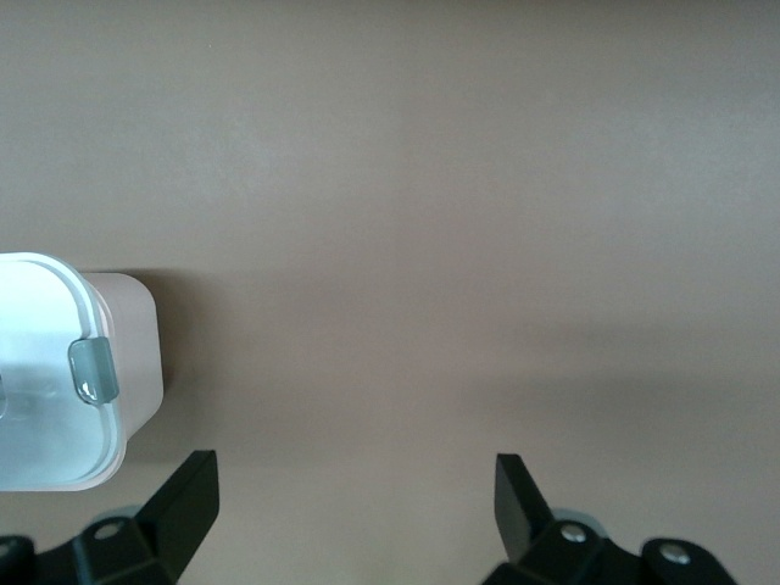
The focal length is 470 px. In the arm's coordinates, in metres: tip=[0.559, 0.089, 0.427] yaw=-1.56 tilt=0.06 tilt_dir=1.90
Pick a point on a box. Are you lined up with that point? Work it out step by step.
Box: pixel (127, 352)
Where the gripper would land: (400, 296)
Gap right in the image ~ -0.287 m
Gap up in the image ~ -0.043 m
Image right, in the arm's axes = (cos(yaw), sin(yaw)) = (cos(-1.56), sin(-1.56)) = (0.011, -1.000)
Image up, in the arm's axes = (-sin(yaw), cos(yaw)) = (1.000, 0.011)
Move = gap right * image right + gap up * image up = -0.287 * (0.011, -1.000) + (-0.043) * (1.000, 0.011) = (-0.046, 0.287) m
New position = tip + move = (0.559, 0.089) + (-0.046, 0.287) = (0.513, 0.376) m
Distance to move = sqrt((-0.046)**2 + 0.287**2) = 0.291 m
Lined up (within 0.02 m)? 0.291 >= 0.02, so no
